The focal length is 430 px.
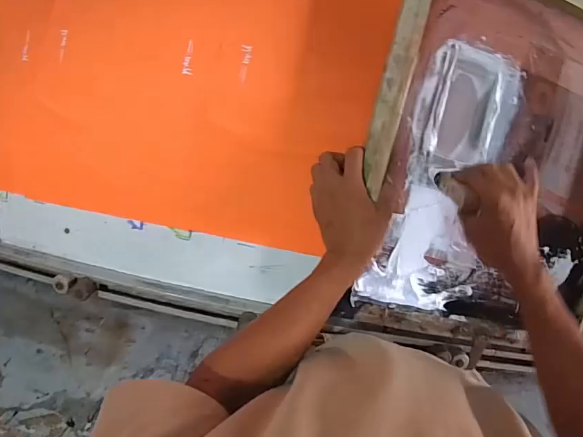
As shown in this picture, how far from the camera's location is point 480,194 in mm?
456

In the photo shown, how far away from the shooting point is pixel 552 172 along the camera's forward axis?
1.839 feet

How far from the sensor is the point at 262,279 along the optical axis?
0.61 metres

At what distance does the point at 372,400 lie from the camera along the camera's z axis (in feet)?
0.99

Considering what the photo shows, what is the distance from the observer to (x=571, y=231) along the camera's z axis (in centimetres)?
57.5

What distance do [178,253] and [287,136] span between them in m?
0.23

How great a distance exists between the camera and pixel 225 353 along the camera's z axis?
407 mm

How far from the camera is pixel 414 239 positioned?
59.1 centimetres

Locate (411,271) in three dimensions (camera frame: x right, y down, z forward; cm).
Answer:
(17.5, 7.6, 60.1)

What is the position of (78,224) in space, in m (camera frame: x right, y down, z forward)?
(-0.333, 0.003, 0.608)

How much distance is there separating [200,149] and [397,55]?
0.29 meters

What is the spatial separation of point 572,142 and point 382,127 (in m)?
0.31

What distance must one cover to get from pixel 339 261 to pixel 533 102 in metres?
0.37

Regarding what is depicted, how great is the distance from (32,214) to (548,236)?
0.83 metres

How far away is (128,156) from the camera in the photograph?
58.8 centimetres

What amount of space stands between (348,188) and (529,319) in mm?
261

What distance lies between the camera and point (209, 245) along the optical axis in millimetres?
608

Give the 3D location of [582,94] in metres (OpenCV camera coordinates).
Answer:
(0.425, -0.198, 0.511)
